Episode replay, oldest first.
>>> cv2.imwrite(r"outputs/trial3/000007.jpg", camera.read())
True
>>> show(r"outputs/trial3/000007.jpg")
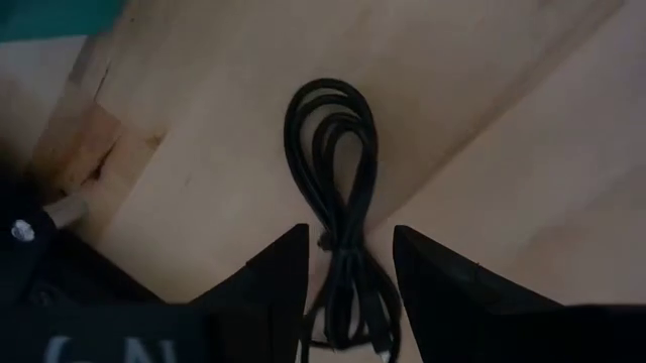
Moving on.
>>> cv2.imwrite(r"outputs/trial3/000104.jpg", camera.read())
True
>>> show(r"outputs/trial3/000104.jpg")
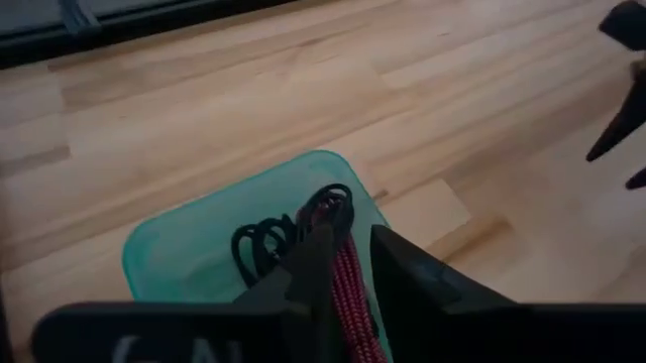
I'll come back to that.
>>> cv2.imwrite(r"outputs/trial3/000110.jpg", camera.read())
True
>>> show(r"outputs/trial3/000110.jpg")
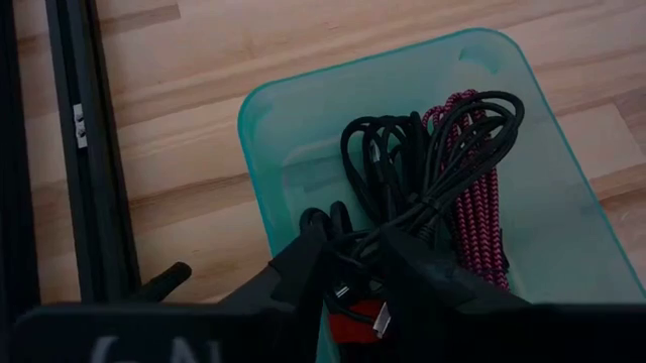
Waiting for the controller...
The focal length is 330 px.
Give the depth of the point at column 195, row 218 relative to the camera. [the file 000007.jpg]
6 inches
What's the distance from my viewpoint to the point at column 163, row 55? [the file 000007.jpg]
5 inches
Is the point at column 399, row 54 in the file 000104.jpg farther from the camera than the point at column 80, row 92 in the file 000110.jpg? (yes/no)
yes
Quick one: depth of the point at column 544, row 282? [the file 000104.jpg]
10 inches
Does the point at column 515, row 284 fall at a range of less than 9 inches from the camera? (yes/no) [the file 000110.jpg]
yes
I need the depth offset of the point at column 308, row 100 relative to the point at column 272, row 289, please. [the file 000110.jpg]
4 inches
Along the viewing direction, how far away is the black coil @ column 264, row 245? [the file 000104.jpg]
8 inches
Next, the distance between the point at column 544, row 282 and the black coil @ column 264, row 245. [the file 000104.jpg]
8 inches
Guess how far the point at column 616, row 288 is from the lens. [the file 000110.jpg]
7 inches
